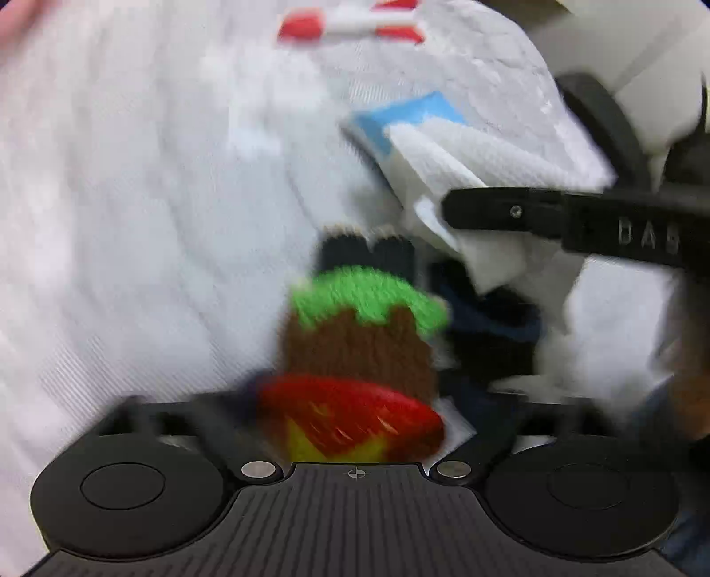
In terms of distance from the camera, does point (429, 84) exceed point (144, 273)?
yes
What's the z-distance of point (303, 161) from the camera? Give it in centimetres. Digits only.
16
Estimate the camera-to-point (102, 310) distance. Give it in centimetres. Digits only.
11
